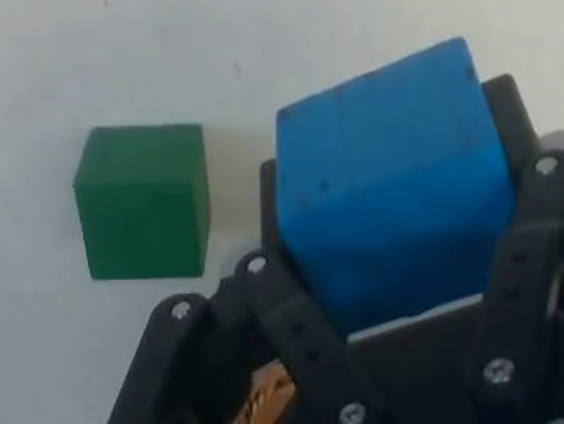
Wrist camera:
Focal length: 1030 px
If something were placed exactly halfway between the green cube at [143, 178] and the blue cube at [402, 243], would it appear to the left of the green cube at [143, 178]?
no
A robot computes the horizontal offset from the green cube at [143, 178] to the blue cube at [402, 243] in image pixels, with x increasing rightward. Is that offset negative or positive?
positive
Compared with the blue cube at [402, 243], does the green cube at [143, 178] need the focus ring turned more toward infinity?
yes
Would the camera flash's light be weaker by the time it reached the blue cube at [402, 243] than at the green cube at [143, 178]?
no
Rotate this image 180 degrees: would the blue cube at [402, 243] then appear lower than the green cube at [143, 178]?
no
